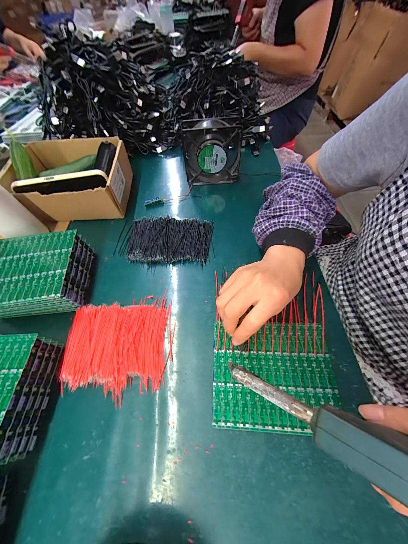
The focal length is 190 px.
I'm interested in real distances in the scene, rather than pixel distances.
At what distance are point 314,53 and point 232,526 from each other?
122.0 cm

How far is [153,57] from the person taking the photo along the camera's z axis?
830mm

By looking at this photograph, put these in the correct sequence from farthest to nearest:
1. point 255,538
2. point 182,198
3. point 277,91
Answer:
1. point 277,91
2. point 182,198
3. point 255,538

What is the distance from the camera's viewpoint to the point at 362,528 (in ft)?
0.619

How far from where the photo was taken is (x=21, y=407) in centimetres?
22.3

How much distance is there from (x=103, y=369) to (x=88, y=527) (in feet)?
0.485

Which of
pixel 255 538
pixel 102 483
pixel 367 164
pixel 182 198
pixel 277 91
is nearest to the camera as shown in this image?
pixel 255 538

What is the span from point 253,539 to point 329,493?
0.289ft

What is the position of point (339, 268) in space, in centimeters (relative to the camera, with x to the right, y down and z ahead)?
(25.1, -0.7, 35.8)

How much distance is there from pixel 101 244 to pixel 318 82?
3.676 feet

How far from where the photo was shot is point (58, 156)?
45.1cm

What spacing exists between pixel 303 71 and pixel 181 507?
1246mm

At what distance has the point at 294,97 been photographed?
831 millimetres

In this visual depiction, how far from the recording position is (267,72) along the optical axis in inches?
31.88

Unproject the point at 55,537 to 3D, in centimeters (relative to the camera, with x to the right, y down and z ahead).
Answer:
(-15.3, 27.3, 19.9)

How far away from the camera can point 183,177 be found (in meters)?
0.481

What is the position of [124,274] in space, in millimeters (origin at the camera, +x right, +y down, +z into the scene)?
(-147, 5, 360)

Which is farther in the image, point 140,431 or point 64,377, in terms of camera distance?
point 64,377

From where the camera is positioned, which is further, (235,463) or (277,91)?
(277,91)

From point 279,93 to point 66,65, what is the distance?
818mm

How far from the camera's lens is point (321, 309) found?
11.17 inches

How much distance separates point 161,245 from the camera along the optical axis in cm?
36.6

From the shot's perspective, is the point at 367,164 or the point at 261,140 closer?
the point at 367,164
